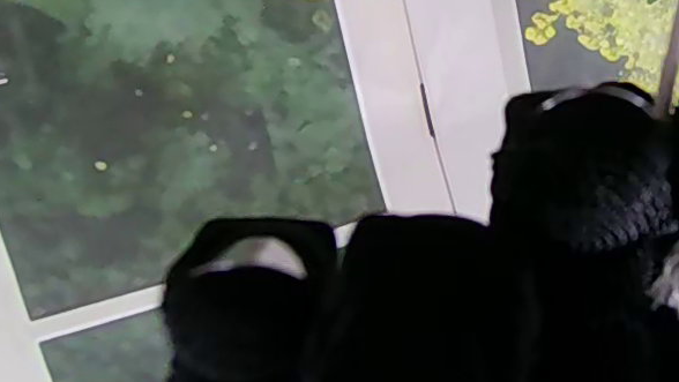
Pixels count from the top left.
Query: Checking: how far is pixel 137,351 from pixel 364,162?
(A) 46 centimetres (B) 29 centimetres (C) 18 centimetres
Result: (C)
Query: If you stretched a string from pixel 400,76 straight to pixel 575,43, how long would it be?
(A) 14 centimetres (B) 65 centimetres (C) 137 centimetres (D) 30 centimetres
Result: (A)
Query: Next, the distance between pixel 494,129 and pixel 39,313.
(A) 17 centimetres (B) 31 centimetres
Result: (B)
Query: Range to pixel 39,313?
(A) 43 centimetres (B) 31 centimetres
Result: (A)
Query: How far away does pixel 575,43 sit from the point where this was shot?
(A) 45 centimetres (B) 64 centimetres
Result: (A)
